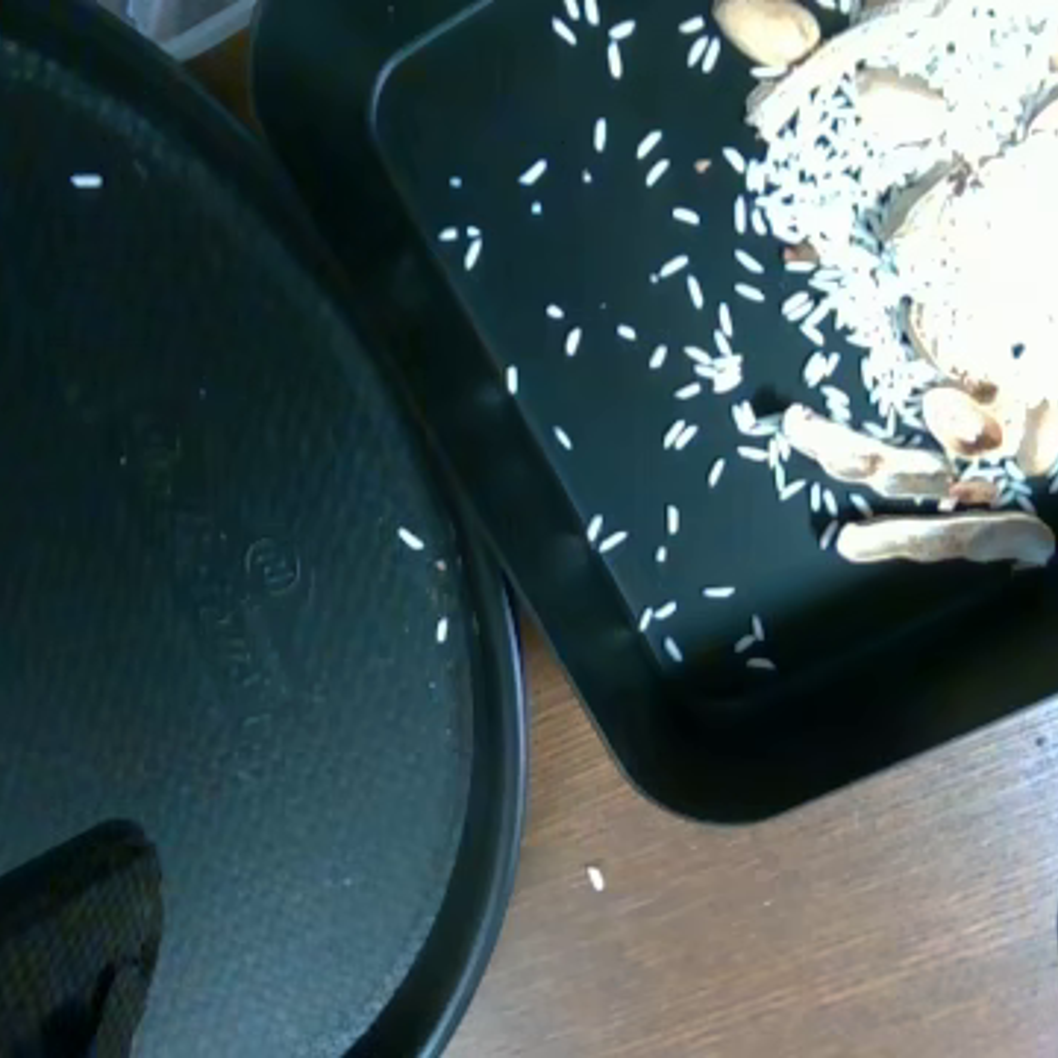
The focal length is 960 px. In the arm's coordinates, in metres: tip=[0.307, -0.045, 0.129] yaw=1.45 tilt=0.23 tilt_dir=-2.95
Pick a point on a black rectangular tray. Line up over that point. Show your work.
Black rectangular tray: pixel (421, 92)
Going straight down, the gripper lands at: (650, 557)
Offset right in the picture: about -0.051 m
Offset up in the picture: about 0.104 m
Picture right, in the arm's axes = (cos(yaw), sin(yaw)) = (cos(1.45), sin(1.45)) = (0.121, 0.993)
Picture up, in the arm's axes = (-sin(yaw), cos(yaw)) = (-0.993, 0.121)
Move = offset right * picture right + offset up * picture up = -0.051 * (0.121, 0.993) + 0.104 * (-0.993, 0.121) = (-0.109, -0.038) m
New position = tip + move = (0.307, -0.045) + (-0.109, -0.038) = (0.198, -0.083) m
Distance to move = sqrt((-0.109)^2 + (-0.038)^2) = 0.115 m
Lined up before the move (within 0.02 m)? 0.115 >= 0.02, so no
